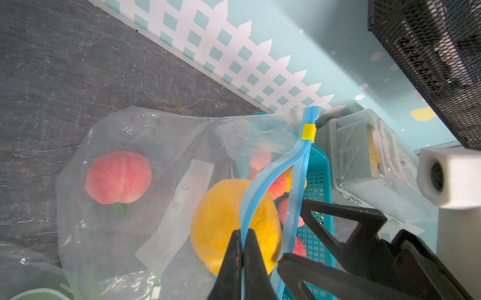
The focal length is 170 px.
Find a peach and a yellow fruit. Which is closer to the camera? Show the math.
Peach: pixel (119, 174), depth ≈ 26.9 cm
Yellow fruit: pixel (266, 227), depth ≈ 12.1 cm
Comparison: 12.1 < 26.9
Closer to the camera: yellow fruit
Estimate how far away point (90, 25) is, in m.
0.335
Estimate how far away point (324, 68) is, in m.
0.436
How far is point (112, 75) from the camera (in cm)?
33.0
